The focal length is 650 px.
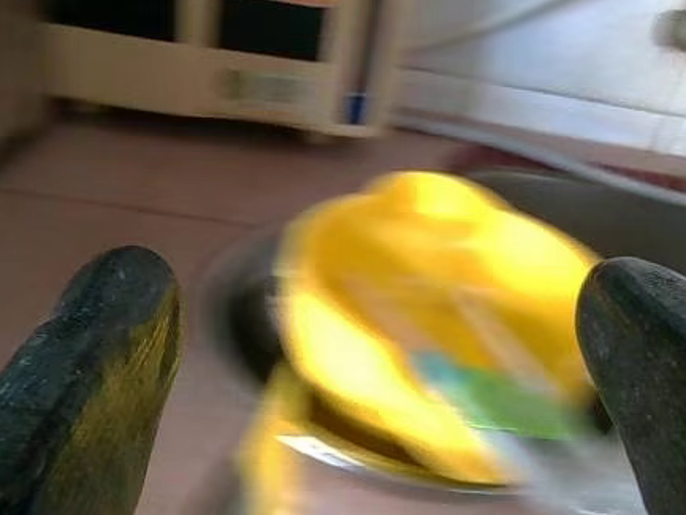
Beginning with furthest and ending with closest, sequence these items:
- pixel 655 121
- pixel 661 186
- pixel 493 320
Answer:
pixel 655 121, pixel 661 186, pixel 493 320

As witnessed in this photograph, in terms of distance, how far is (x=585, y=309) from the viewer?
100mm

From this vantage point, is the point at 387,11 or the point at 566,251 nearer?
the point at 566,251

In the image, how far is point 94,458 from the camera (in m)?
0.067

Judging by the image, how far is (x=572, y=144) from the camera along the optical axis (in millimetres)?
579

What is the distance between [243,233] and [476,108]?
0.335 meters

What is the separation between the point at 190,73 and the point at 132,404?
1.134 ft

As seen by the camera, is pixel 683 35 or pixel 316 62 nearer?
pixel 316 62

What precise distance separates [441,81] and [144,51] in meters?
0.281

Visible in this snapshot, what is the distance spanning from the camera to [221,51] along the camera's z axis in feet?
1.260

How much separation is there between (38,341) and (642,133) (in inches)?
24.92

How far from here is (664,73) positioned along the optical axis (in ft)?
1.886

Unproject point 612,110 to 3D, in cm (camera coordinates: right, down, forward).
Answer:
(25.1, -13.8, 59.0)

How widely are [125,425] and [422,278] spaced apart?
18.5 centimetres

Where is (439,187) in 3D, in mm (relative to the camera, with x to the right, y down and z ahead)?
(41, -30, 269)

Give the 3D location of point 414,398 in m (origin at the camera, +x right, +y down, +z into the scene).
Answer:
(0.018, 0.036, 0.162)

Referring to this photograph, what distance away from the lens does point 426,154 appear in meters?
0.483

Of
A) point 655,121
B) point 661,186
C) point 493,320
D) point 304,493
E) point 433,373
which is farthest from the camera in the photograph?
point 655,121

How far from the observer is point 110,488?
0.236ft

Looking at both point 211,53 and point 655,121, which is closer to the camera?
point 211,53

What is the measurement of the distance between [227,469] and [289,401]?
28 mm

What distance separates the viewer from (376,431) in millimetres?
175

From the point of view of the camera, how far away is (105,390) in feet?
0.225
